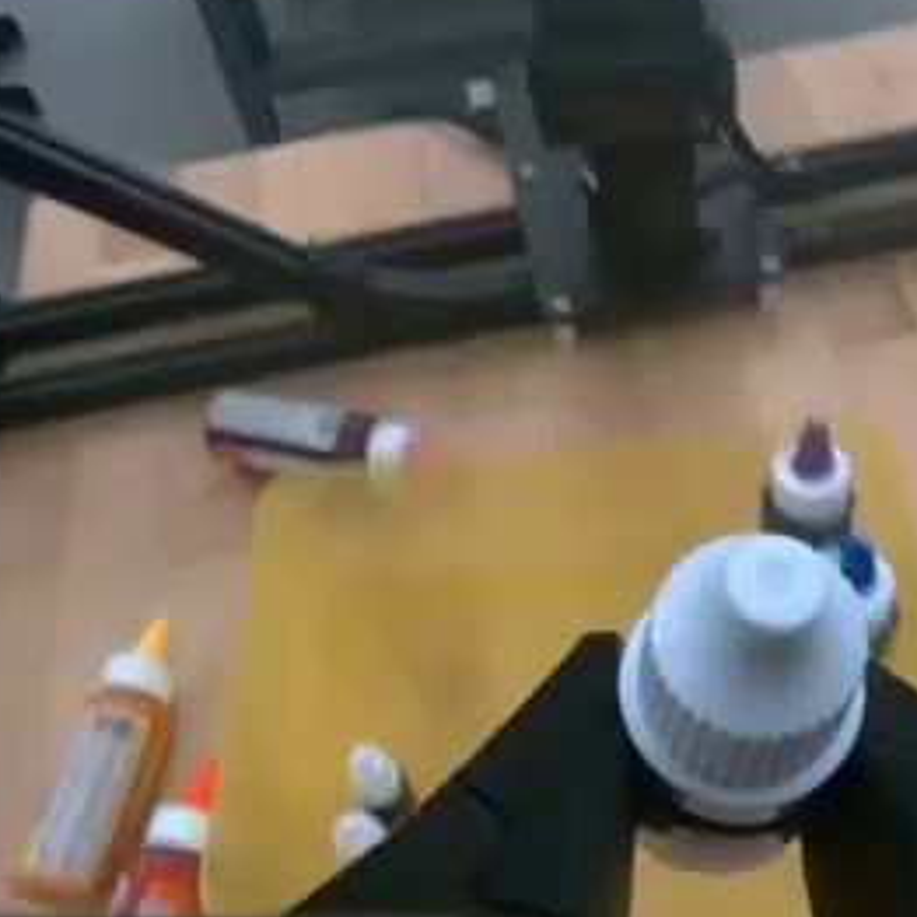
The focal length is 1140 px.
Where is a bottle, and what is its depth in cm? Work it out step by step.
Position in the image: (113, 761)
Edge pixels: (72, 749), (155, 786)
Size in pixels = sqrt((155 - 72)^2 + (786 - 749)^2) = 91 px
True size ≈ 3.4 cm
Distance = focal length * true size / size in pixels = 1140 * 3.4 / 91 = 42.6 cm
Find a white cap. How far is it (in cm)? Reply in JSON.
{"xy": [743, 649], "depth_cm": 7.3}
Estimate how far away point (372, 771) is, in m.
0.42
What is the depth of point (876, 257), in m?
0.60
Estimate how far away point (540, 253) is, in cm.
58.3
